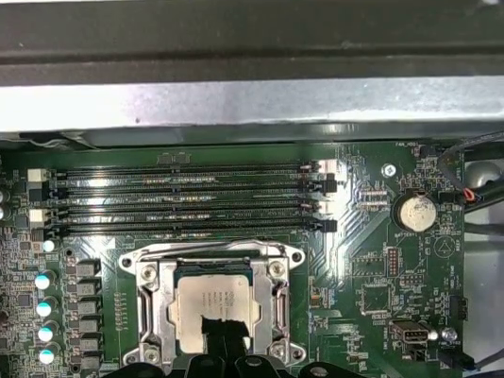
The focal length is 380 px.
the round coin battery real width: 0.9 inches.
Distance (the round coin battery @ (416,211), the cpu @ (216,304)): 4.8 inches.
